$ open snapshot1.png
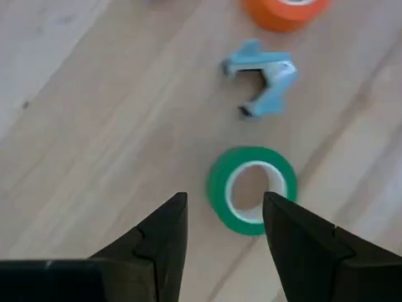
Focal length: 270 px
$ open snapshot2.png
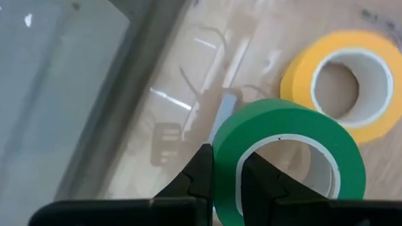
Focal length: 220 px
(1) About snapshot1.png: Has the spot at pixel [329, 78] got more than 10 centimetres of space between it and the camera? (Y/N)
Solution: Y
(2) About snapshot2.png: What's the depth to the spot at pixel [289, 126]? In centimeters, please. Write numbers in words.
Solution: eight centimetres
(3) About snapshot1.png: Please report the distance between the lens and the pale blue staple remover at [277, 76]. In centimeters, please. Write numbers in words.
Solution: nineteen centimetres
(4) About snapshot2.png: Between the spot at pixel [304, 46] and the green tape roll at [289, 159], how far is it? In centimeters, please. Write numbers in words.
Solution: seven centimetres
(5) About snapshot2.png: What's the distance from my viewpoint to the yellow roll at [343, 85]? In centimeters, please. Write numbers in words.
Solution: fourteen centimetres
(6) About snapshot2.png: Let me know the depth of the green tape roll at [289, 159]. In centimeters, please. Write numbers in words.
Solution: fourteen centimetres
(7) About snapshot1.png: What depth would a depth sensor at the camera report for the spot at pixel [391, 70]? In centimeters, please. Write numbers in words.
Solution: twenty-two centimetres
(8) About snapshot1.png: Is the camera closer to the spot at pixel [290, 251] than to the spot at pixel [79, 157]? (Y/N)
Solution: Y
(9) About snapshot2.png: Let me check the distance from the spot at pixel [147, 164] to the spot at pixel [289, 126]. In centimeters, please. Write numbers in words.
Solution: ten centimetres
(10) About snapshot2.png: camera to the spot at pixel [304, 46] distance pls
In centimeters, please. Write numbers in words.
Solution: fourteen centimetres
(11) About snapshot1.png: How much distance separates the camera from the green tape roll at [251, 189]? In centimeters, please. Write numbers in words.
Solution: twenty-one centimetres
